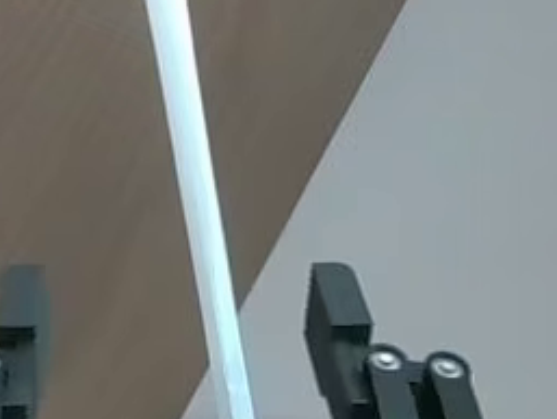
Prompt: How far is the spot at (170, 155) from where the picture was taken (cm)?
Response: 56.5 centimeters

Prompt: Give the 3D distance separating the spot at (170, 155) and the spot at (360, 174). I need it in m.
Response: 0.260 meters

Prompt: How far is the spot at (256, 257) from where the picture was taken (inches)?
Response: 30.2 inches

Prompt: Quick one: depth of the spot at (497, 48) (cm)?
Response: 76.6 centimeters

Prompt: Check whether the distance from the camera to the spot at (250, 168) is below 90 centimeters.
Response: Yep

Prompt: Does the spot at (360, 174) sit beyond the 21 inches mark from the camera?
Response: Yep

